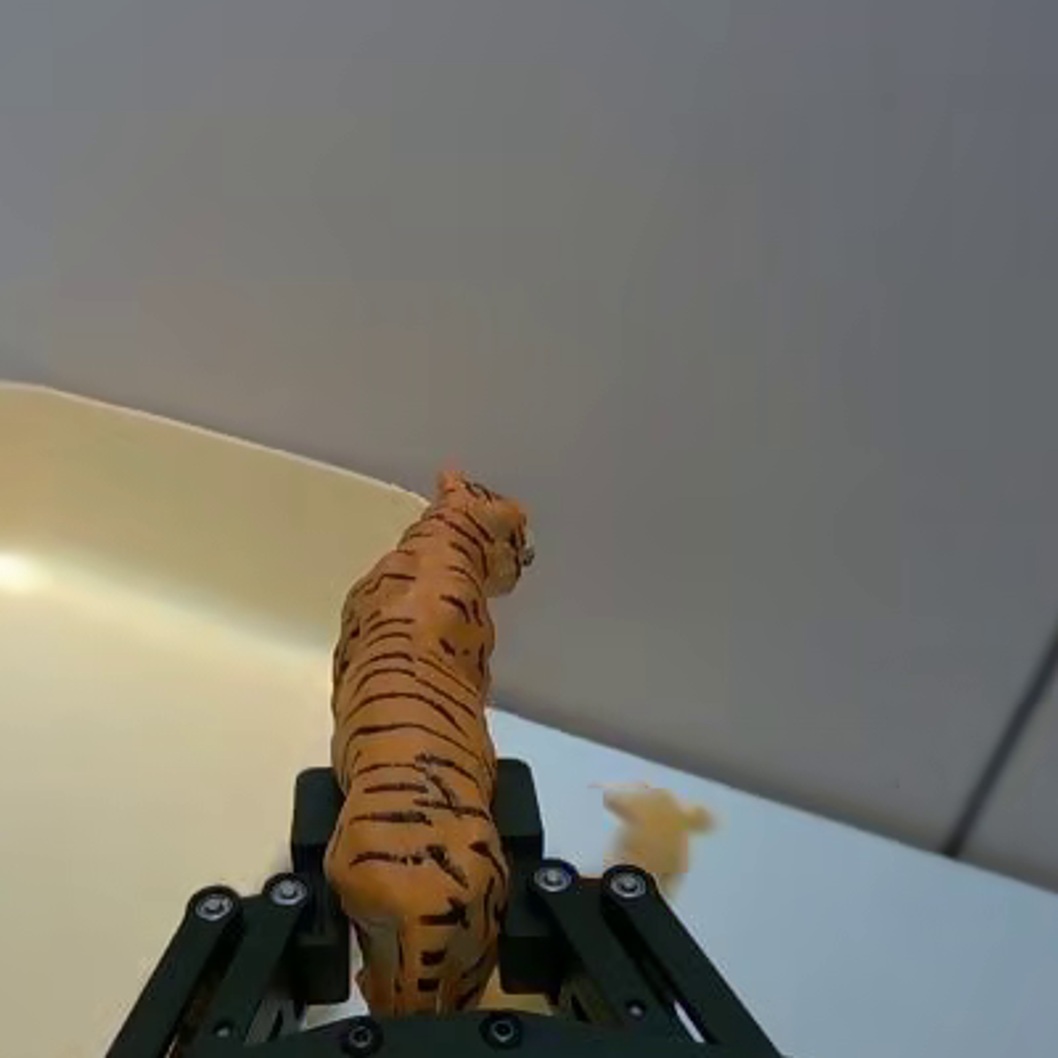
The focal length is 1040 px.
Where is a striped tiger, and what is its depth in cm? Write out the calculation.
Position in the image: (419, 733)
Edge pixels: (332, 735), (493, 749)
Size in the image = sqrt((493 - 332)**2 + (749 - 735)**2) = 162 px
True size ~ 2.5 cm
Depth = focal length * true size / size in the image = 1040 * 2.5 / 162 = 16.0 cm
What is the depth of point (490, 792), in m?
0.159
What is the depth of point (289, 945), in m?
0.143
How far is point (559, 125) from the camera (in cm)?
31.6
